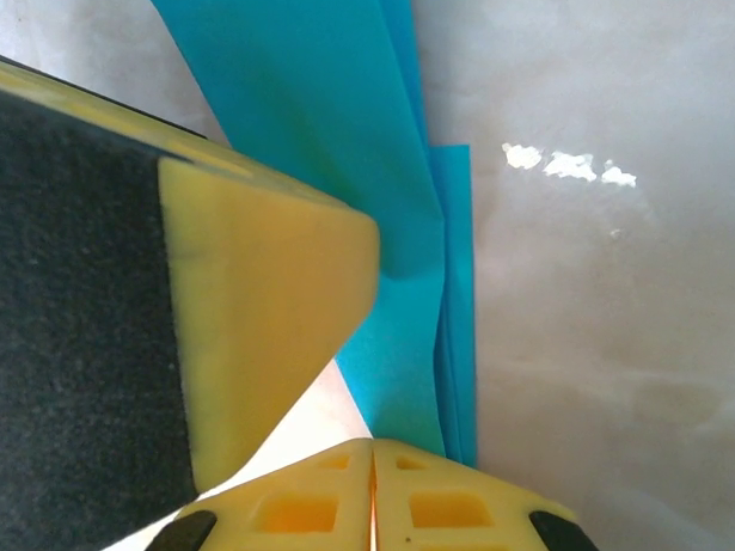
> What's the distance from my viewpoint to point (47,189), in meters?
0.030
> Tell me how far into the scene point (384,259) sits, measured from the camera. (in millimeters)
79
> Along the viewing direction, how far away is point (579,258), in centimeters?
6.5
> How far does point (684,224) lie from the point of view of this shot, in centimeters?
5.7
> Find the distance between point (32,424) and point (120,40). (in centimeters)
10.6
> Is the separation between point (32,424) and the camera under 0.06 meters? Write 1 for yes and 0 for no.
1
